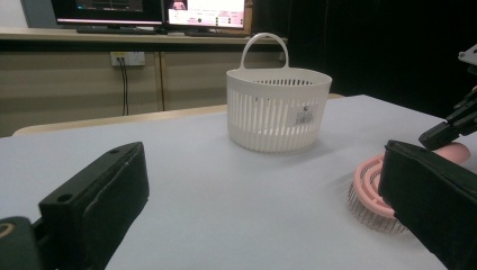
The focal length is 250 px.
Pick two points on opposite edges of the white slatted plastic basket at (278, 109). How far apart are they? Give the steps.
Actual span ~ 14.5 cm
Opposite edges: (226, 82), (324, 108)
Span in the image = sqrt((324 - 226)**2 + (108 - 82)**2) = 101 px
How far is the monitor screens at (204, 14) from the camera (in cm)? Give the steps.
Actual span ~ 56.4 cm
Opposite edges: (168, 14), (243, 14)
Span in the image = 243 - 168 = 75 px
Distance from the camera = focal length * actual span / span in the image = 250 * 56.4 / 75 = 188.0 cm
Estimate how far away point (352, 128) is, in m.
0.456
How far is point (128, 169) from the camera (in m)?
0.076
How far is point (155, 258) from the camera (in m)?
0.192
